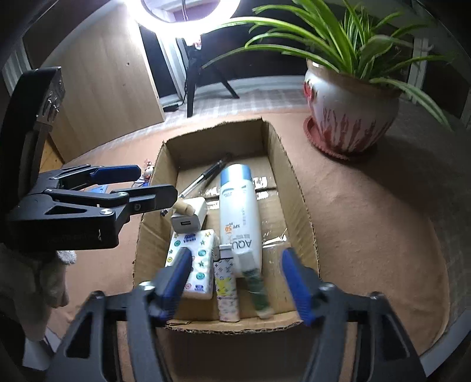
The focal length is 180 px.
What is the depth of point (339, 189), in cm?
23.6
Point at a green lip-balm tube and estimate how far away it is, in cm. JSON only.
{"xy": [259, 292], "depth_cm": 16.9}
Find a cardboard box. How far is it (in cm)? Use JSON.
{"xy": [298, 188], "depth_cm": 17.5}
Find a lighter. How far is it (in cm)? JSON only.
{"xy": [225, 281], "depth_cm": 16.8}
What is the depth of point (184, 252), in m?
0.106
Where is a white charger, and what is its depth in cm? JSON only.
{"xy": [191, 218], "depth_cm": 19.8}
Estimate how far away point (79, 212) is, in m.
0.071
